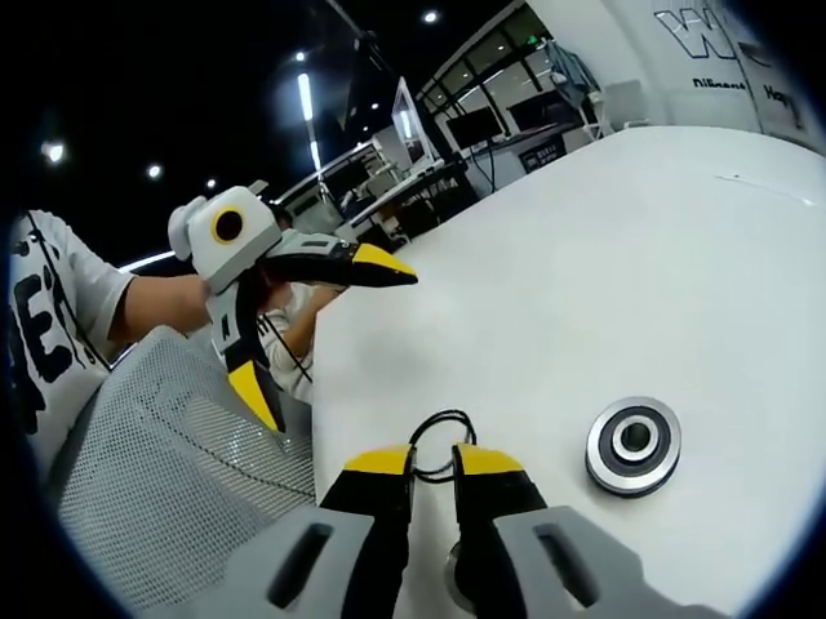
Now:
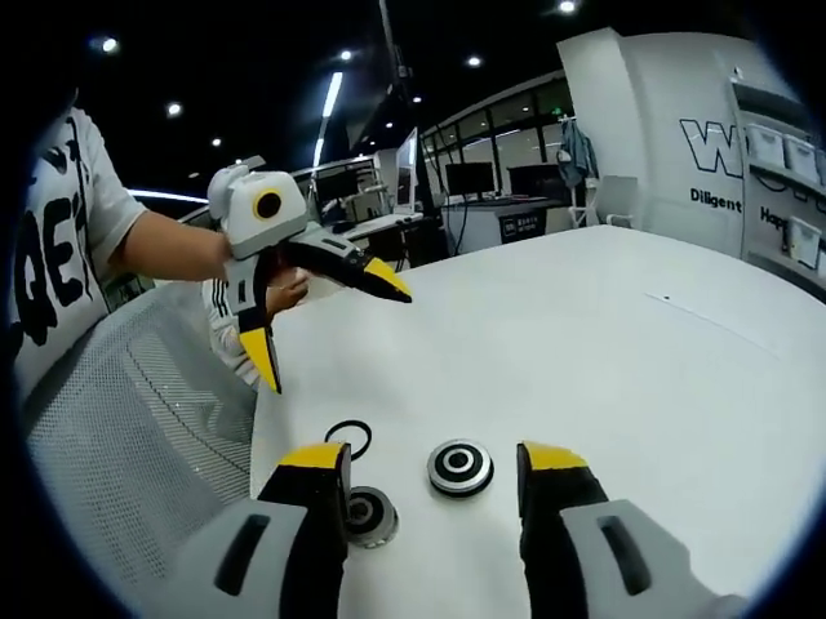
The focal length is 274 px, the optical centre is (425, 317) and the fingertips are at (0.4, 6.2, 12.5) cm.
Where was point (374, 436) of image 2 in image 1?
[476, 425]
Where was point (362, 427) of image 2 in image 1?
[455, 419]
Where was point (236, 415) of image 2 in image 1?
[292, 439]
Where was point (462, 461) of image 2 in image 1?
[641, 438]
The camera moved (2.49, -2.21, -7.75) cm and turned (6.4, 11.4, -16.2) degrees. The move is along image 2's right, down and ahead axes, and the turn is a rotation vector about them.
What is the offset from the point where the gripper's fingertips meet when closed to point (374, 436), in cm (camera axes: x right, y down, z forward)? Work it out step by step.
Match in image 1: (476, 425)
Lens distortion: too large to triangulate
Depth ≈ 21.3 cm
Right of the camera ≈ -4.3 cm
Down from the camera ≈ 10.1 cm
From the fingertips = (right, down, depth) - fingertips = (-4.3, 10.1, 21.3) - (0.4, 6.2, 12.5) = (-4.7, 3.9, 8.8) cm
Between the fingers? no
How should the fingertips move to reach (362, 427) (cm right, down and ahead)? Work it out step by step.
Match in image 1: (455, 419)
Lens distortion: too large to triangulate
Depth ≈ 22.4 cm
Right of the camera ≈ -5.7 cm
Down from the camera ≈ 9.8 cm
From the fingertips = (right, down, depth) - fingertips = (-5.7, 9.8, 22.4) - (0.4, 6.2, 12.5) = (-6.1, 3.6, 9.9) cm
Between the fingers? no
